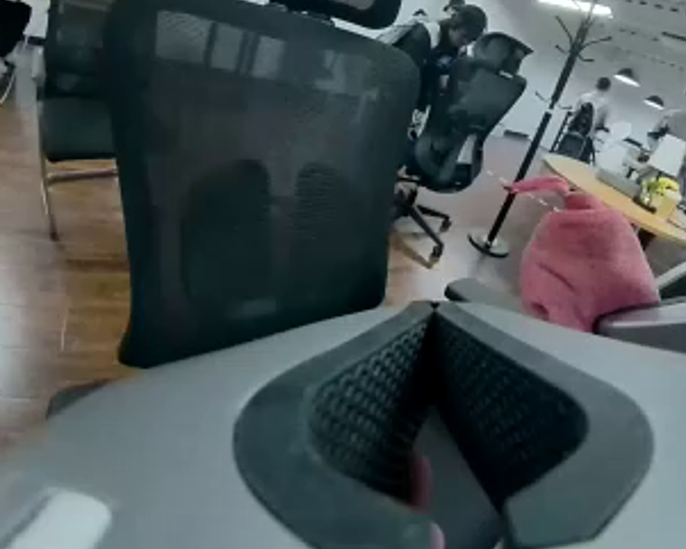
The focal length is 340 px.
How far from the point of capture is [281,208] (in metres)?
0.535

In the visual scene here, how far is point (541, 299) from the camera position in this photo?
20.0 cm

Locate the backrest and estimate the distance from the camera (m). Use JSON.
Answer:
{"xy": [251, 171], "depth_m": 0.487}

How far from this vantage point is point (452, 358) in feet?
0.346

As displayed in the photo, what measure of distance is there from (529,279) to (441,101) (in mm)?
1508

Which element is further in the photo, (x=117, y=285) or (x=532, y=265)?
(x=117, y=285)

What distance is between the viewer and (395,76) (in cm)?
53.7

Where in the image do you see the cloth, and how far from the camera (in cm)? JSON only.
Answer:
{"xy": [586, 263], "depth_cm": 17.1}

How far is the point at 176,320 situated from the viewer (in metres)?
0.520

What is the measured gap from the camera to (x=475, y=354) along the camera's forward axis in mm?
94

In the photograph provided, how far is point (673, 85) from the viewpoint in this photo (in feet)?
9.886

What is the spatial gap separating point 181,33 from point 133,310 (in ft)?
1.219

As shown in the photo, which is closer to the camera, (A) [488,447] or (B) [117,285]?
(A) [488,447]

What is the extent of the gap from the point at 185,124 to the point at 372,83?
30.8 cm

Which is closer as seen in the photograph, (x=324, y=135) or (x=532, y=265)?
(x=532, y=265)

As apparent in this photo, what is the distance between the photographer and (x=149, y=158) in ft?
1.353

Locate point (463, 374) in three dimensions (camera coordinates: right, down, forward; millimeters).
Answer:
(34, 31, 101)

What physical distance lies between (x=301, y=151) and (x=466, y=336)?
472 mm

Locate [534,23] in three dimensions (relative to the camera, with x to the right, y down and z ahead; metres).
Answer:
(2.751, -3.540, 3.565)
